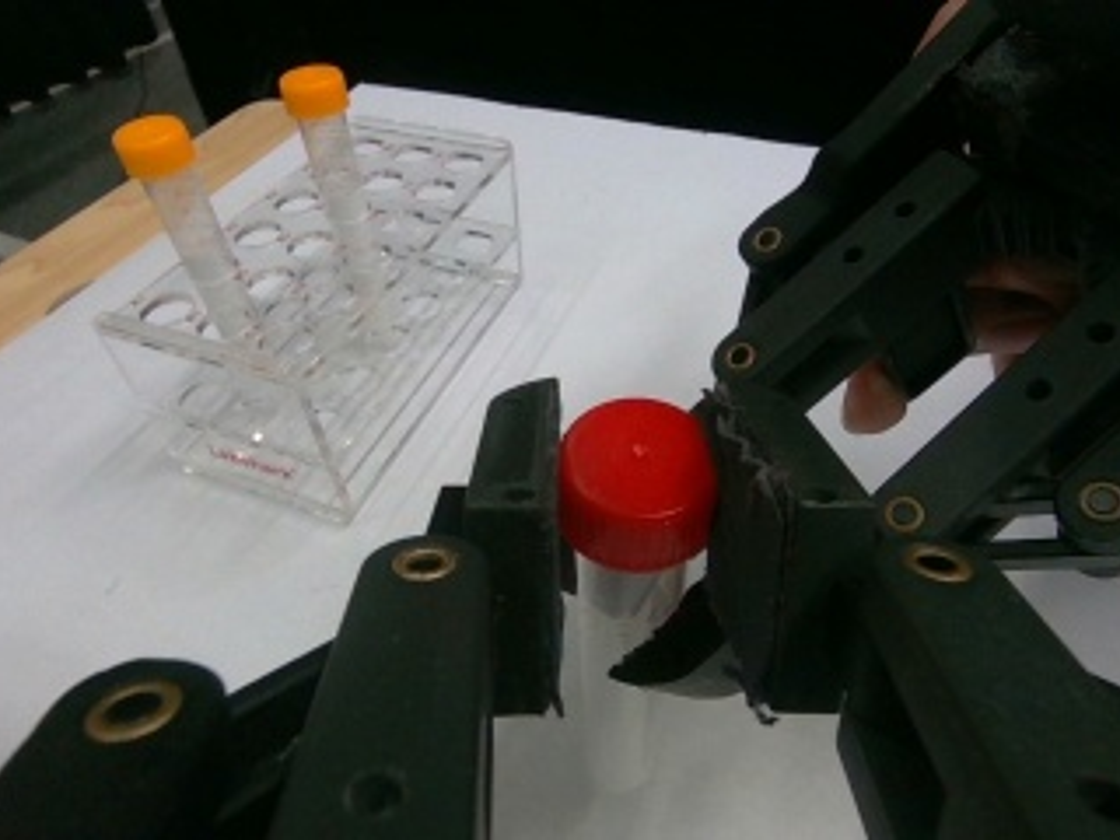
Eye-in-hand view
How wide is the orange cap at x=152, y=141 from the gripper's point of view (centimetres)? A rough figure will do. Say it as you would aloud. Answer: two centimetres
